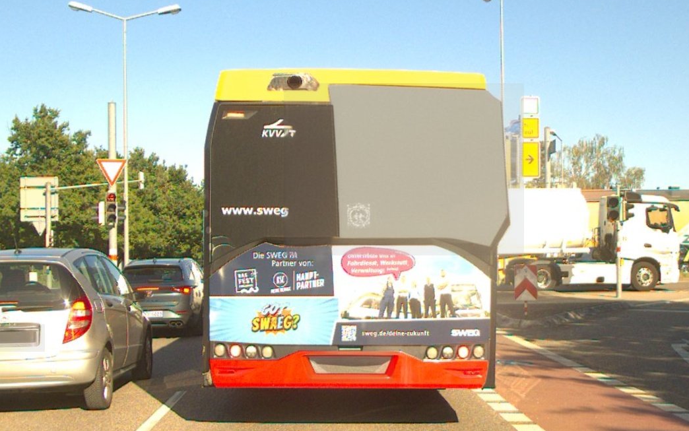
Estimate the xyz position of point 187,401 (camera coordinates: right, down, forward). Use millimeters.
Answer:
(-1638, 1852, 11083)

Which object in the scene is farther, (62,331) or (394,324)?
(62,331)

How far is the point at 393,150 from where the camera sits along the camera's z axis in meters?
9.04

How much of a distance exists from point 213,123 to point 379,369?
8.08 feet

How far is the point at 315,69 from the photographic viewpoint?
30.3 ft

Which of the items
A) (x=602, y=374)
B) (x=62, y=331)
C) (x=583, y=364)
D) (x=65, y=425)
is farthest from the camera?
(x=583, y=364)

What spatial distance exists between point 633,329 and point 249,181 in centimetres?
1452

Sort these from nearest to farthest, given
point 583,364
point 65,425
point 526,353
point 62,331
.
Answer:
point 65,425 < point 62,331 < point 583,364 < point 526,353

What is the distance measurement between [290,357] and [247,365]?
1.21 feet

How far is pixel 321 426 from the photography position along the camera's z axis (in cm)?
937

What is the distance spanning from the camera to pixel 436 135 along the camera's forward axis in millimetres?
9080

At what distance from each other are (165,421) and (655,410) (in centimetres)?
484

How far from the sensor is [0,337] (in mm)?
10320

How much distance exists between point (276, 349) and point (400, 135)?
202cm

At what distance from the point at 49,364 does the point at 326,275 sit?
3.01m

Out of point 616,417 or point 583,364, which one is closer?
point 616,417

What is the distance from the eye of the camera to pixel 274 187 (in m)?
9.06

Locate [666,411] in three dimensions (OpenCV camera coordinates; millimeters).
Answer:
(3192, 1851, 10463)

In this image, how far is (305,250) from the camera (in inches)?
355

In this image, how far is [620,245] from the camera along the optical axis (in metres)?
36.8

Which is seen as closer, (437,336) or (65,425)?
(437,336)

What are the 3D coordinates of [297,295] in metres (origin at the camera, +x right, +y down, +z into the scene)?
(-0.40, 0.65, 9.04)

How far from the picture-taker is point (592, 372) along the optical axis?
1400cm
